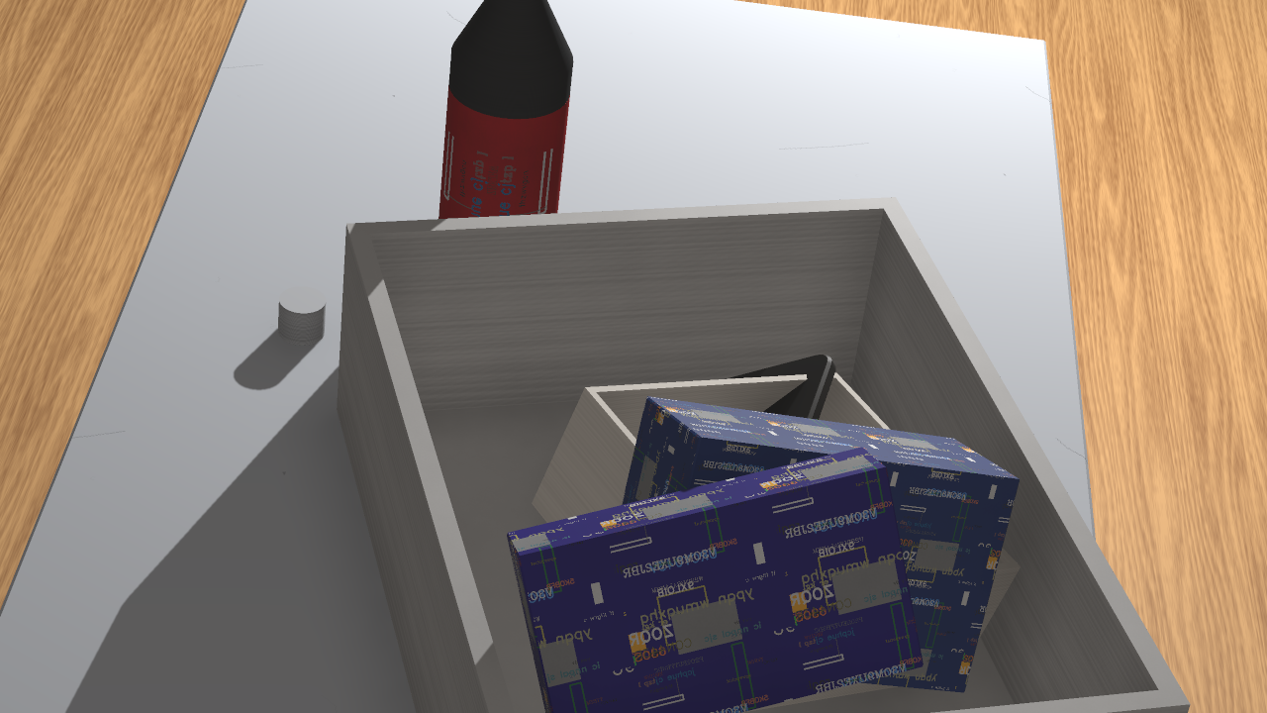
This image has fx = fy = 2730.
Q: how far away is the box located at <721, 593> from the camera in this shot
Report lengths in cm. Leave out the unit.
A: 115
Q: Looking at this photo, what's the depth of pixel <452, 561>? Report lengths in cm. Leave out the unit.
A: 120
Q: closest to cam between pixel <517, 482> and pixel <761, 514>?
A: pixel <761, 514>
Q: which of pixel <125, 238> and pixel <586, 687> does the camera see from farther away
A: pixel <125, 238>
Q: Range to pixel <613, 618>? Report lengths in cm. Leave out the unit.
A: 115
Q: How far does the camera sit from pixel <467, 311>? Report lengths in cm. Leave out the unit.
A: 144
